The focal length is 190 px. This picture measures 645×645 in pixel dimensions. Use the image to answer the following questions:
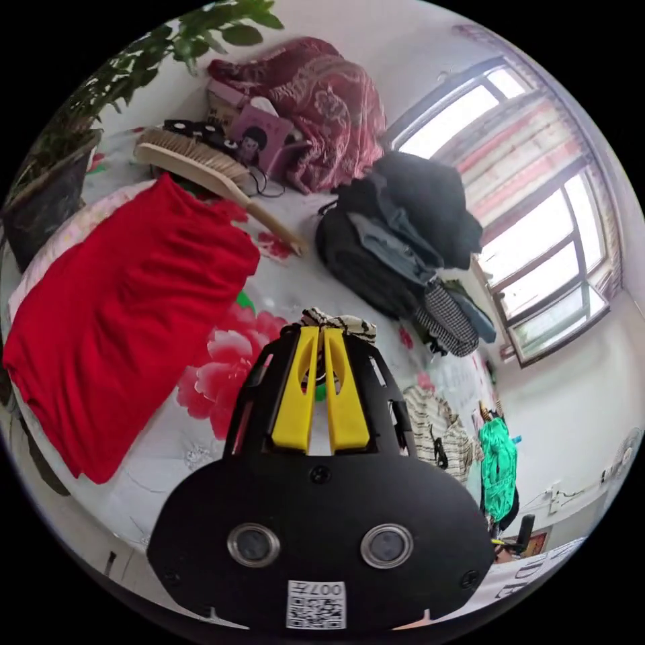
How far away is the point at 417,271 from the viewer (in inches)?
22.90

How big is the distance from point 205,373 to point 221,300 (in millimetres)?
107

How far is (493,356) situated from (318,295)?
2697mm

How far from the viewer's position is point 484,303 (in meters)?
1.618

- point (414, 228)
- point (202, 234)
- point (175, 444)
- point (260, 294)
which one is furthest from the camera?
point (414, 228)

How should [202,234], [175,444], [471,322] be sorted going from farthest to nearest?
[471,322] → [202,234] → [175,444]

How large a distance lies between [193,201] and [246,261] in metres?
0.145

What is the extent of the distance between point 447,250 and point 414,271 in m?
0.133

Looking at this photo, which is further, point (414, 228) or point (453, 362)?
point (453, 362)

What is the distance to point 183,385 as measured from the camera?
0.677 ft

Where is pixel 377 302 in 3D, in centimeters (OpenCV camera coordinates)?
(16.7, -8.0, 59.3)

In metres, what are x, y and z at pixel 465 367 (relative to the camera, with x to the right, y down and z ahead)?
(0.967, 0.275, 1.085)

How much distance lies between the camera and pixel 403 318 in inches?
25.59

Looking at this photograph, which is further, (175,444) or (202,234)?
(202,234)

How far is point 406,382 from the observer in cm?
53.9

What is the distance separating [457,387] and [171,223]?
1.212 metres

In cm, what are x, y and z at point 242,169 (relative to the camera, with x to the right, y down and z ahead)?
(-23.2, -44.0, 38.6)

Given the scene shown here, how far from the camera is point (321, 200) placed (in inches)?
30.32

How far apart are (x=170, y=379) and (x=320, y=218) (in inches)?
27.88

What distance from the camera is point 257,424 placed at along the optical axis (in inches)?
2.50

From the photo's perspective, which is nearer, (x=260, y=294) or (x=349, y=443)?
(x=349, y=443)

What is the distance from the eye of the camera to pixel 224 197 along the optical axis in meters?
0.364

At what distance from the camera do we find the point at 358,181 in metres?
0.463
